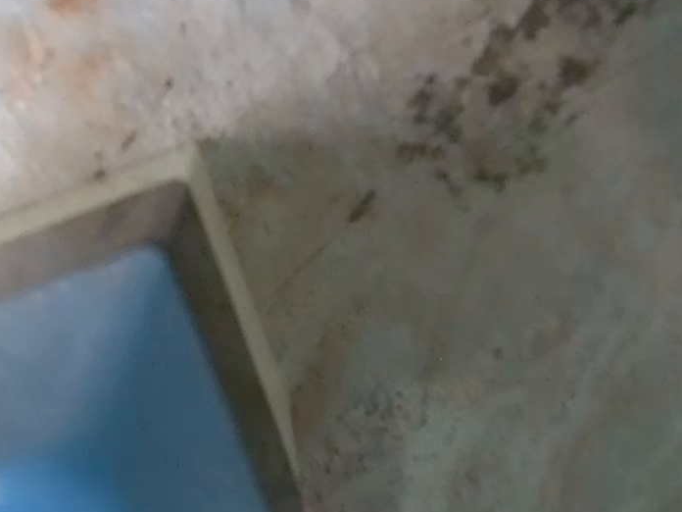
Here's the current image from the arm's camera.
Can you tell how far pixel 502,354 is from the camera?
It's roughly 8.5 centimetres from the lens.
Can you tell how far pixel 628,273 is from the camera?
It's roughly 8.5 centimetres from the lens.
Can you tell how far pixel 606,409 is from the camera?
It's roughly 8.9 centimetres from the lens.
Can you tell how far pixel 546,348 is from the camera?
It's roughly 8.5 centimetres from the lens.
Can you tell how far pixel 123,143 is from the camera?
It's roughly 7.0 centimetres from the lens.
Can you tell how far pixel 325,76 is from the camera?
It's roughly 7.2 centimetres from the lens.
